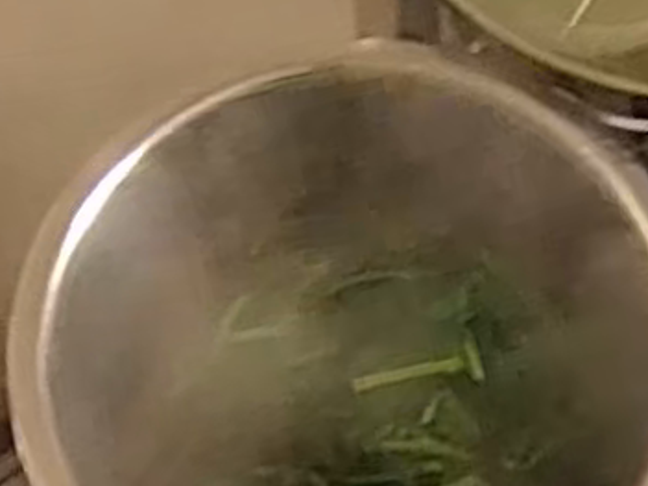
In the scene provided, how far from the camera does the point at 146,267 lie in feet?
2.041

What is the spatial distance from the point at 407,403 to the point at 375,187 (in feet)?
0.375

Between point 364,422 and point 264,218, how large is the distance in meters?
0.120

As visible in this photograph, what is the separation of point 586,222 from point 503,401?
93 mm

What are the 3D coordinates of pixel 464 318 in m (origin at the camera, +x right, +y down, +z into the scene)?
(0.066, 0.036, 0.613)

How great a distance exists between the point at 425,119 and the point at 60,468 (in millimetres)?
245

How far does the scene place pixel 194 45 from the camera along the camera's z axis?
3.894ft

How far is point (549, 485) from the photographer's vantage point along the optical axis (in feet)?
2.002

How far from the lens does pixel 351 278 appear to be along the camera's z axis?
24.75 inches

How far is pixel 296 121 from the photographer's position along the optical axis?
649 millimetres

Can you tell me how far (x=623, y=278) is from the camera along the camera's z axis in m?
0.597

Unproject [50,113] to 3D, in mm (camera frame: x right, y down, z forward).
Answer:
(-244, -115, 1183)

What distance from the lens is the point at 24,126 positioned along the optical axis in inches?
46.66

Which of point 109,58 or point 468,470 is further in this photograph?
point 109,58

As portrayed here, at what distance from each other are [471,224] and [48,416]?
218 mm

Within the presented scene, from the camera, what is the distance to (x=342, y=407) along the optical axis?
59.8 centimetres

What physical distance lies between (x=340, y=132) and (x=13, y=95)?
1.955ft

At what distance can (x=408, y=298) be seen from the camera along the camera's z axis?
620 millimetres

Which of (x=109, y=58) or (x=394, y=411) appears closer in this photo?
(x=394, y=411)

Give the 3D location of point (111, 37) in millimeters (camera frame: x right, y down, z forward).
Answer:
(-188, -182, 1178)
